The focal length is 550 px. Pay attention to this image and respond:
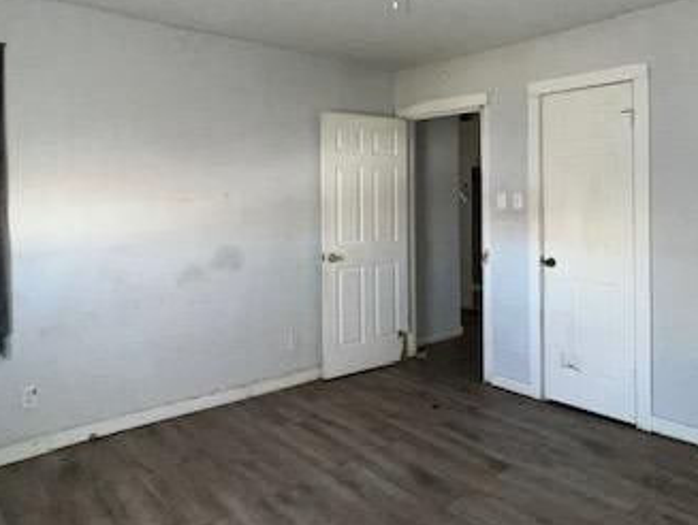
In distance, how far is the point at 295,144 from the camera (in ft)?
13.0

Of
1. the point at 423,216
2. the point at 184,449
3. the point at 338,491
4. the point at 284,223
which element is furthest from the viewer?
the point at 423,216

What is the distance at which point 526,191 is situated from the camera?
358cm

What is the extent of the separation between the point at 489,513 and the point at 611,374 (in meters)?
1.32

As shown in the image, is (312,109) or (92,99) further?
(312,109)

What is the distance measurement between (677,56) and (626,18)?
0.40 m

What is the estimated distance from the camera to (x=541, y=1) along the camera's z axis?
8.88 feet

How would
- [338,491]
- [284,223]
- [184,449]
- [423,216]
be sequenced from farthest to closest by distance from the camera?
[423,216], [284,223], [184,449], [338,491]

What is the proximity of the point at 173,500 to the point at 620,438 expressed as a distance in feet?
7.55

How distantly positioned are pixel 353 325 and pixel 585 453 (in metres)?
1.89

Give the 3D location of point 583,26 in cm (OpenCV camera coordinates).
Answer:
(146, -146, 309)

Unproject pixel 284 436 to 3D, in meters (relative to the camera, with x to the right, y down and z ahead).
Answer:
(-0.33, 0.94, 3.29)

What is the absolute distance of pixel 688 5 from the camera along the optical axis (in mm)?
2610

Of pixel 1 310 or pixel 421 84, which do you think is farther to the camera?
pixel 421 84

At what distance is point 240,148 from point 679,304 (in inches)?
112

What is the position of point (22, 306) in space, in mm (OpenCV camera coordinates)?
(-1682, 191, 3107)

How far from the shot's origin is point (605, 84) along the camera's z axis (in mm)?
3031

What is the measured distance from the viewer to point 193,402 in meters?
3.72

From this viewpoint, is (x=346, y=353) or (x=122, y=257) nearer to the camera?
(x=122, y=257)

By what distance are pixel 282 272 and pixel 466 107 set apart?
179cm

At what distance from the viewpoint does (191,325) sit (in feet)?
12.0

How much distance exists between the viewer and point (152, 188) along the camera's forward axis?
342 centimetres

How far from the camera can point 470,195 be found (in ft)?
21.9
